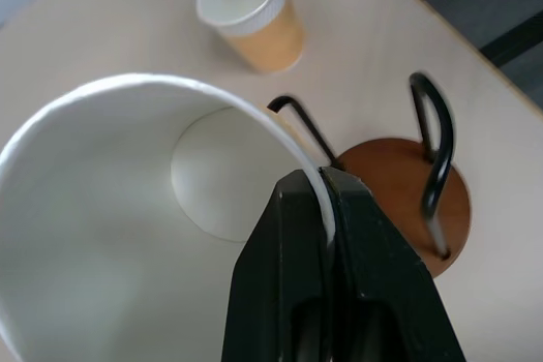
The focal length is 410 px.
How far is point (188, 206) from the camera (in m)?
0.15
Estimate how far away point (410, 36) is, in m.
0.34
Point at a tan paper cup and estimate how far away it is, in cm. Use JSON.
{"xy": [244, 3], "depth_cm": 31.6}
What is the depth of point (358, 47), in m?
0.35
